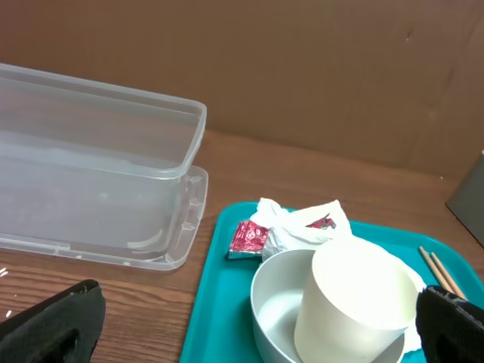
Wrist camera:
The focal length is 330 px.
[request] Tell me the up/down offset of the bowl near <281, 313> relative to the end effector's line of sight in the wrist image.
A: up by 15 cm
B: down by 15 cm
[reply] B
[request] Could you tell me the side and height adjustment to line the gripper up with the cup near <357, 301>?
A: right by 6 cm, down by 8 cm
B: left by 6 cm, down by 8 cm
C: left by 6 cm, up by 8 cm
D: right by 6 cm, up by 8 cm
[reply] A
[request] If I'm looking through this camera, how far away is the wrapper near <248, 237>?
A: 21 cm
B: 33 cm
C: 52 cm
[reply] B
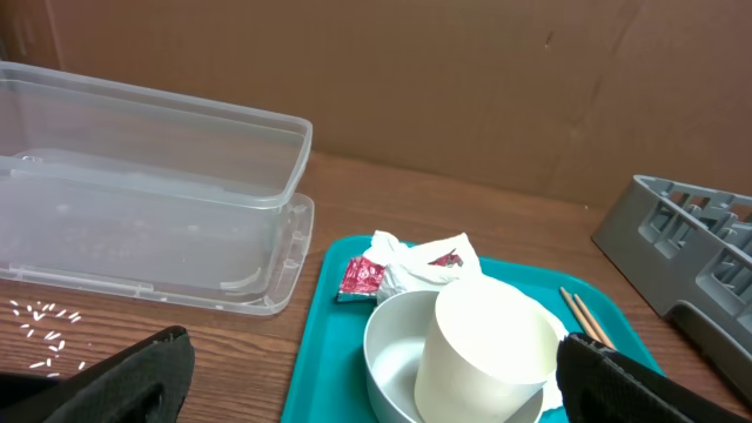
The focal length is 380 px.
[request] Tell me the up/down offset of the white cup near <489, 353> relative to the end effector's line of sight in the wrist image.
A: down by 8 cm
B: up by 8 cm
[reply] A
[request] If I'm looking through this camera, how far away is the white cup near <489, 353>?
A: 12 cm
B: 20 cm
[reply] B
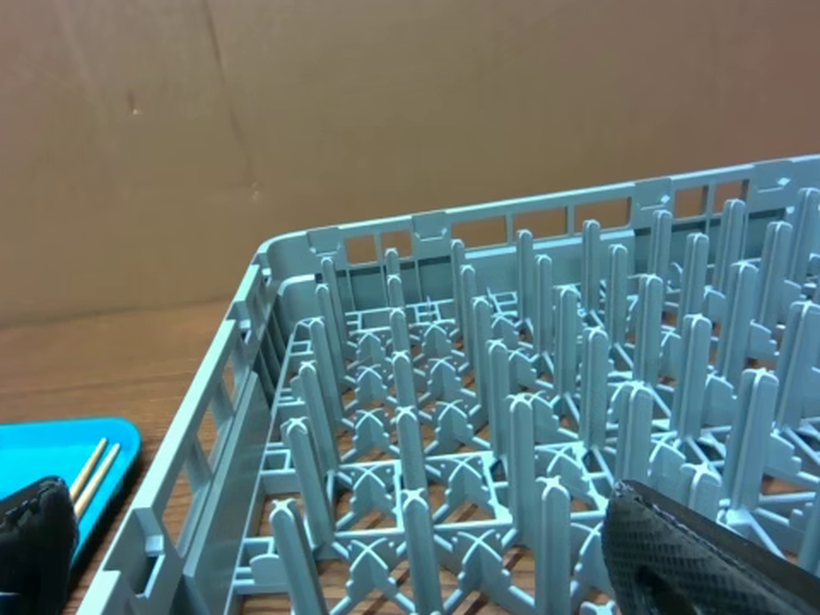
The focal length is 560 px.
[request] If I'm looking through this camera, how far away is the chopsticks near <84, 474>?
A: 9 cm
B: 86 cm
C: 18 cm
D: 40 cm
[reply] D
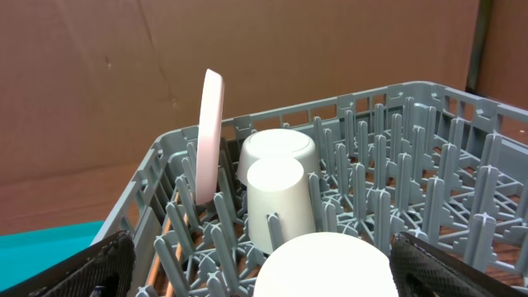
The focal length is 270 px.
[request] If I'm looking through this camera, how far away is the pale dish near <321, 268>?
A: 39 cm
B: 27 cm
C: 12 cm
D: 18 cm
[reply] D
